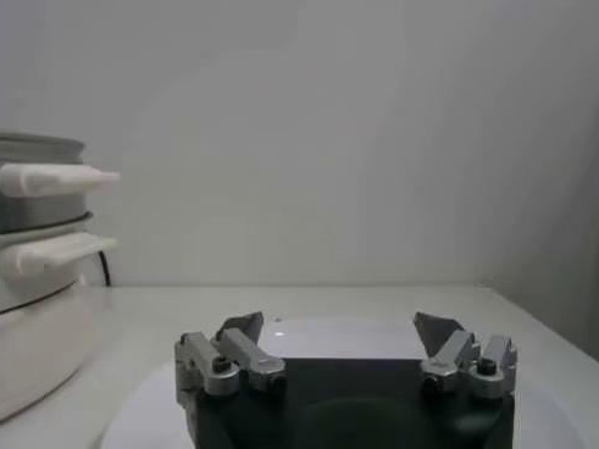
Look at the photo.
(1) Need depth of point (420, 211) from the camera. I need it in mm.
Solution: 634 mm.
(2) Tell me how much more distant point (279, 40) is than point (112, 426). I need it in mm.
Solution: 336 mm.
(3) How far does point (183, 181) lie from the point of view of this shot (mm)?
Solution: 652 mm.
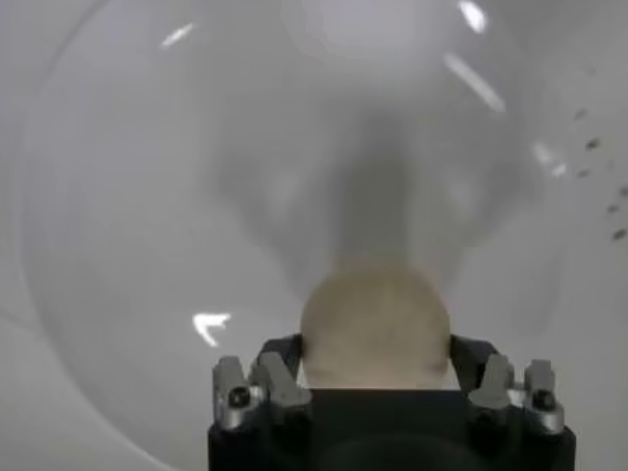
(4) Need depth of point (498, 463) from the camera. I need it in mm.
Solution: 126 mm.
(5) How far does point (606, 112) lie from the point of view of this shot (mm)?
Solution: 285 mm.
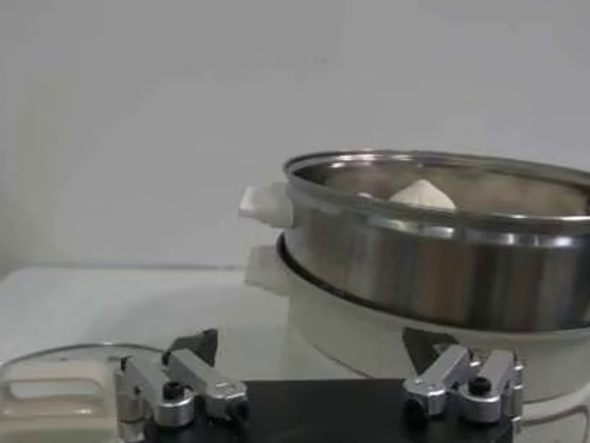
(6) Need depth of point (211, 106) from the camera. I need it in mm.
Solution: 672 mm.
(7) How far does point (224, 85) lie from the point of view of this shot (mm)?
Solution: 664 mm.
